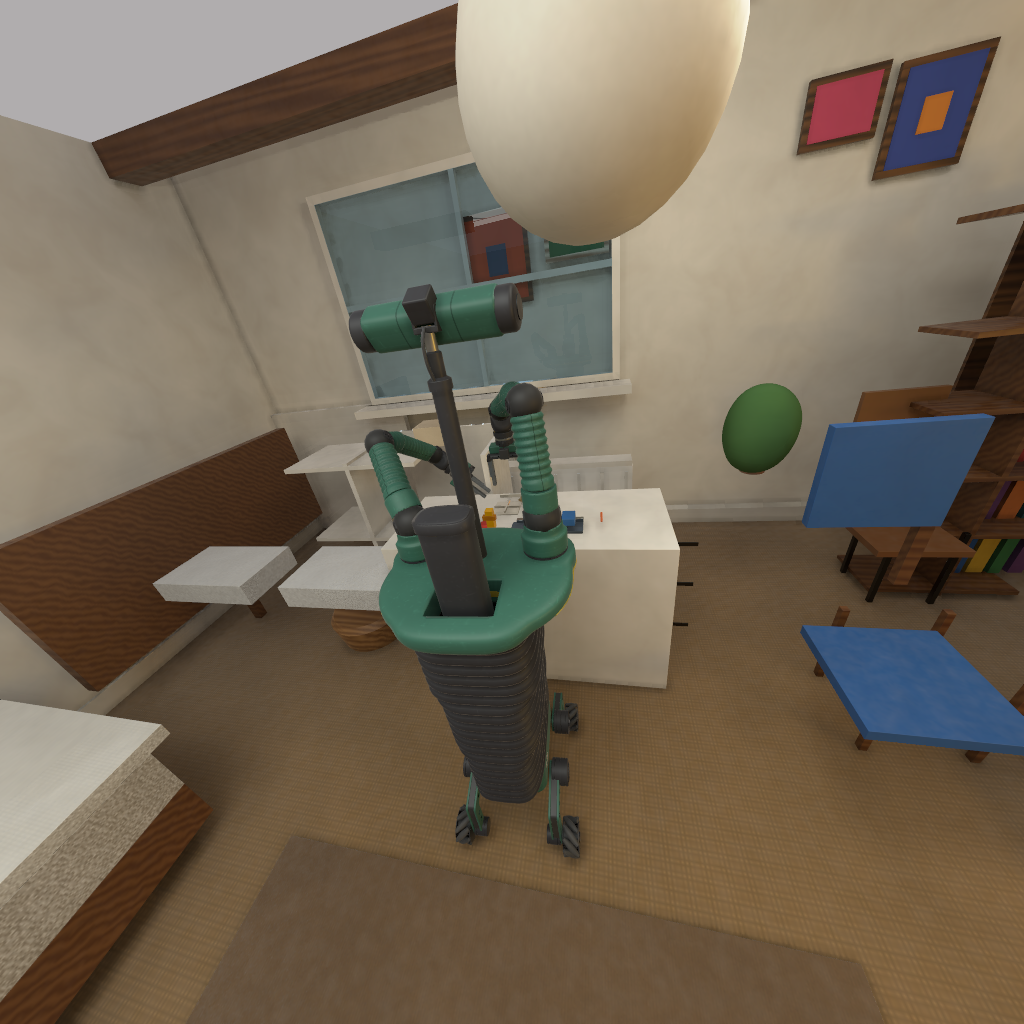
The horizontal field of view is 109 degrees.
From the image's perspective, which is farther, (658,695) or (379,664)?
(379,664)

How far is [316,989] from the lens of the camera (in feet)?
3.82

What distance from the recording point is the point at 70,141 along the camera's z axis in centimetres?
216.3

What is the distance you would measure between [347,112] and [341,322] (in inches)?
48.59

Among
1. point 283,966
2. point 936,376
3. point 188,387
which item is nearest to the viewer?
point 283,966

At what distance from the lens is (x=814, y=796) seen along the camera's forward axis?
1420mm

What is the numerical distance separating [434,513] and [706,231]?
261.2 centimetres

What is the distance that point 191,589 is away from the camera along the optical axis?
2.00m

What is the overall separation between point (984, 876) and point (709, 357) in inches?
104.80

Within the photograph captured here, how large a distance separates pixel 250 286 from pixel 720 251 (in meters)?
3.48

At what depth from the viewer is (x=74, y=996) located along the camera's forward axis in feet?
3.78

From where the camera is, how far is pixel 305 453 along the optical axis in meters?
3.57

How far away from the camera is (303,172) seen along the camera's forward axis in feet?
8.17

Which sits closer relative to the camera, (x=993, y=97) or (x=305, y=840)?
(x=305, y=840)

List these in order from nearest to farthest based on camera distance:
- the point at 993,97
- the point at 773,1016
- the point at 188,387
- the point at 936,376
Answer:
the point at 773,1016 < the point at 993,97 < the point at 936,376 < the point at 188,387

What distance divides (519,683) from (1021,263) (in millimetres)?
3011

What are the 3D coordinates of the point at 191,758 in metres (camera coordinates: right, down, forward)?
(-1.679, 1.291, 1.915)

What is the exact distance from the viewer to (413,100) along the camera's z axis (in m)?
2.20

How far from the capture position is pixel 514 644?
0.84 m

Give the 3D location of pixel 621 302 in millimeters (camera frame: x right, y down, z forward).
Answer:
(752, -1439, 2510)

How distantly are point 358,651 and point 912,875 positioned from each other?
103.55 inches

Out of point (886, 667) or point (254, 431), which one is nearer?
point (886, 667)

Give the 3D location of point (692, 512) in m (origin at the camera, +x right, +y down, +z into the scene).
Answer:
(1.528, 0.004, 3.094)
